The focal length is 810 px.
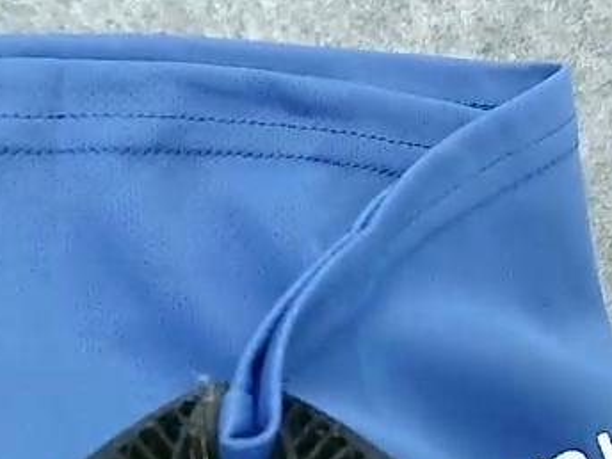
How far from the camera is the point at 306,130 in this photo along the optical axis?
0.171 metres

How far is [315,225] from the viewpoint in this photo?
6.68 inches

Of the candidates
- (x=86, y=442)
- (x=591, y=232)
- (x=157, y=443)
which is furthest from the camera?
(x=591, y=232)

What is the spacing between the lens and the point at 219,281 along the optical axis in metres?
0.165

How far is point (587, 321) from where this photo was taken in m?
0.185

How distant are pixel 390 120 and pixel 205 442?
0.084 meters

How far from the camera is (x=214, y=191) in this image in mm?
166

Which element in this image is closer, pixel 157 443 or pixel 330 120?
pixel 157 443

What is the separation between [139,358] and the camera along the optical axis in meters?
0.162

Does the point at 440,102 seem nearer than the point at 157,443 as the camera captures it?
No

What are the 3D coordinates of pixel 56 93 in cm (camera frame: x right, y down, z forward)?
(-4.8, -2.6, 15.7)

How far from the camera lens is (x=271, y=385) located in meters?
0.133

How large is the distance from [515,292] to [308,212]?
0.049 m

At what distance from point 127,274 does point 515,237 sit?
84mm

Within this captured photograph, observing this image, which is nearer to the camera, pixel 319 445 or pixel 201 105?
pixel 319 445

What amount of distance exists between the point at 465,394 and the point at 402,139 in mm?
56

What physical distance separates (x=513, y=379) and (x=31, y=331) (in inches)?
3.94

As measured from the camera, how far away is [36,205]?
0.519ft

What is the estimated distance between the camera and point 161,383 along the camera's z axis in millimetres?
162

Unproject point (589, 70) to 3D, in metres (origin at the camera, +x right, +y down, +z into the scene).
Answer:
(0.070, -0.039, 0.206)

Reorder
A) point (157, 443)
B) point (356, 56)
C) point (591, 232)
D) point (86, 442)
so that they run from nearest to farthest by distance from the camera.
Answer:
1. point (157, 443)
2. point (86, 442)
3. point (356, 56)
4. point (591, 232)

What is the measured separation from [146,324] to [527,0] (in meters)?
0.119

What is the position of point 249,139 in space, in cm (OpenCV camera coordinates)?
(-1.2, -1.9, 16.8)
